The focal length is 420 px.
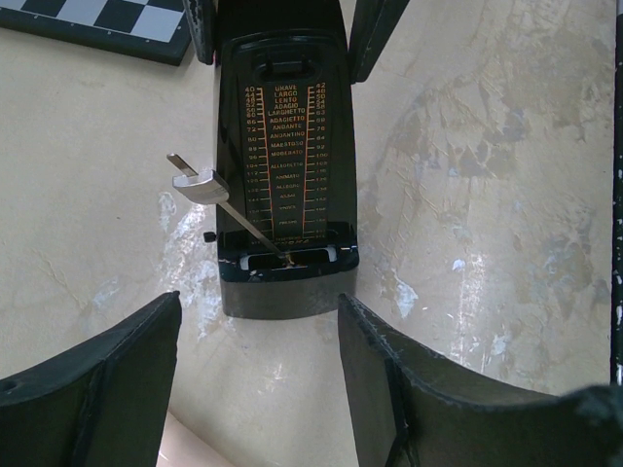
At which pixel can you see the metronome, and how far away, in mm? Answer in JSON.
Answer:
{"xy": [285, 195], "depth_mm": 179}

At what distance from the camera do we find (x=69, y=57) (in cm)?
36.0

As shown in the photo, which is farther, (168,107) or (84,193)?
(168,107)

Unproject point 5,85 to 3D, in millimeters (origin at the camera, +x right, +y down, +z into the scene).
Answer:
(-269, -130, 345)

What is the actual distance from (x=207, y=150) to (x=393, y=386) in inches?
11.30

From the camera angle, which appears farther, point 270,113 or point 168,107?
point 168,107

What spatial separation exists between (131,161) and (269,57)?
238 mm

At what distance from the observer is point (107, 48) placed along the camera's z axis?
352mm

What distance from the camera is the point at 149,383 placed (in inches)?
4.27

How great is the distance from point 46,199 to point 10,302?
0.266ft

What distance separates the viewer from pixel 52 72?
0.353 metres

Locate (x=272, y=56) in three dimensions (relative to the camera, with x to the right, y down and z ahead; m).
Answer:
(-0.012, -0.054, 0.127)

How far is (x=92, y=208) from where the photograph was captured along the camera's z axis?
308 millimetres

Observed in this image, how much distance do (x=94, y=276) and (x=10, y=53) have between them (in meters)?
0.239

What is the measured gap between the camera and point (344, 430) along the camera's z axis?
0.866 feet

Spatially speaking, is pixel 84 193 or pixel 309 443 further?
pixel 84 193

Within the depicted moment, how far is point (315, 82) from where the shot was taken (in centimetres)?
13.8

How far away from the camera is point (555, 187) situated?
1.114 ft
